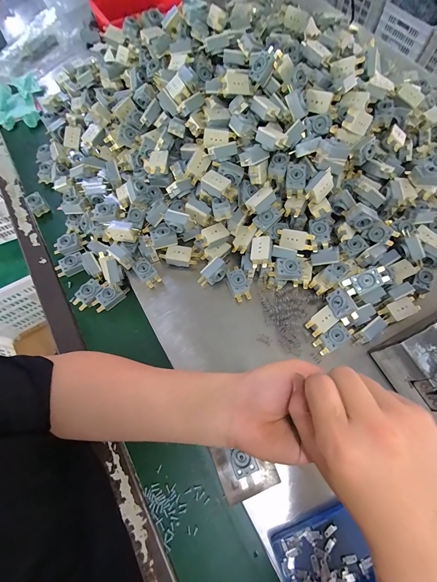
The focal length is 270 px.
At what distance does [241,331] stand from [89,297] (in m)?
0.24

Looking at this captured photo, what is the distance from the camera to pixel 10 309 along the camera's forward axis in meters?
1.07

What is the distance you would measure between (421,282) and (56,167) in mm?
665

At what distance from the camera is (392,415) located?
0.17m

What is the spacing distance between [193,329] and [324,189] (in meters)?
0.28

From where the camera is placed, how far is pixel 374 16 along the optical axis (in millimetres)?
1830

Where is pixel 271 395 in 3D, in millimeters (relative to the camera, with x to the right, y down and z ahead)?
(44, 88, 231)

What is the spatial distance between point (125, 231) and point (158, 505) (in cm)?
36.8

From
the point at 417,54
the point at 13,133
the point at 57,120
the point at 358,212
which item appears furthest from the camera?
the point at 417,54

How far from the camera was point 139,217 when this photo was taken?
436 millimetres

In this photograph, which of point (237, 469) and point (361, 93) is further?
point (361, 93)

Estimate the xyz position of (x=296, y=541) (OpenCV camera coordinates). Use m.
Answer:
(0.087, 0.278, 0.303)

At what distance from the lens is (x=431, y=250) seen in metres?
0.42

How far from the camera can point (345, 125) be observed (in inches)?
15.44

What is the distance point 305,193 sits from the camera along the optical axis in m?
0.39

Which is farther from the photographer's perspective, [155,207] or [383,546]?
[155,207]

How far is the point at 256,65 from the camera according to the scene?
1.343ft

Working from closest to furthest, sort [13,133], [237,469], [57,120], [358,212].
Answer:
[237,469]
[358,212]
[57,120]
[13,133]

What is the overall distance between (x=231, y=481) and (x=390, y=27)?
2.63m

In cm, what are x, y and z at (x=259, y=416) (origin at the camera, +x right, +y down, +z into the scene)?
(3.4, 10.5, 22.9)

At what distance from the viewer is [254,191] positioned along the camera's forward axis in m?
0.41

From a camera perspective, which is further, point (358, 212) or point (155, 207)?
point (155, 207)

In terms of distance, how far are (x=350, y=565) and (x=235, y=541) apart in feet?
0.41
